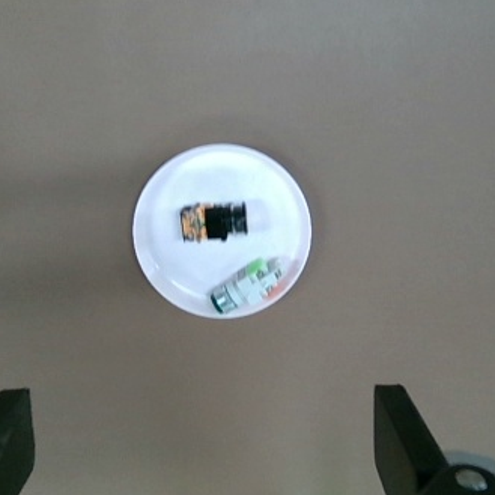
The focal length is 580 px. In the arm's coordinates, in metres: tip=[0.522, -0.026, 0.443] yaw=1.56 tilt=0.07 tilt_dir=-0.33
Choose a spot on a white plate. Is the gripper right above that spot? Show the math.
White plate: at (218, 172)
Going straight down, the gripper lands at: (235, 167)
Gap right in the image ≈ -0.017 m
Gap up in the image ≈ -0.006 m
Image right, in the arm's axes = (cos(yaw), sin(yaw)) = (cos(1.56), sin(1.56)) = (0.011, 1.000)
Image up, in the arm's axes = (-sin(yaw), cos(yaw)) = (-1.000, 0.011)
Move = gap right × image right + gap up × image up = -0.017 × (0.011, 1.000) + (-0.006) × (-1.000, 0.011) = (0.006, -0.017) m
Target = tip + move = (0.522, -0.026) + (0.006, -0.017) = (0.528, -0.043) m
Distance to move = √(0.006² + (-0.017)²) = 0.018 m
Lined up (within 0.02 m)? 0.018 < 0.02, so yes
